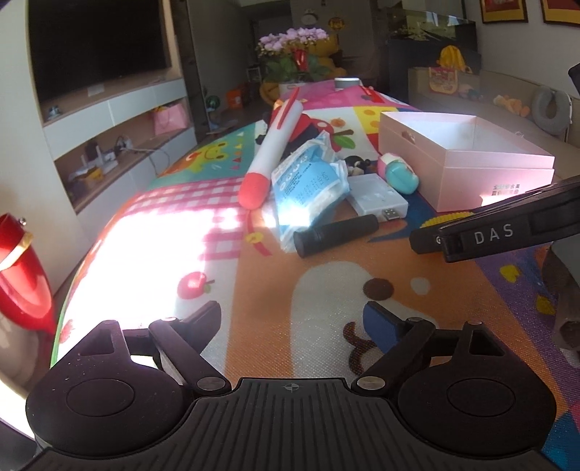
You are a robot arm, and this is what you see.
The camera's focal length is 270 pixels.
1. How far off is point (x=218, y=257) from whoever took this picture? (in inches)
~9in
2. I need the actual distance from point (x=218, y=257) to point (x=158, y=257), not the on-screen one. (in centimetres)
~7cm
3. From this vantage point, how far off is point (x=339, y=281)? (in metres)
~0.20m
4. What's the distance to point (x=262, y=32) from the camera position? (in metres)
~4.76m
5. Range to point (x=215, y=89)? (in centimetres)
~338cm
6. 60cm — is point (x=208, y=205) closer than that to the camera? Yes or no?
yes
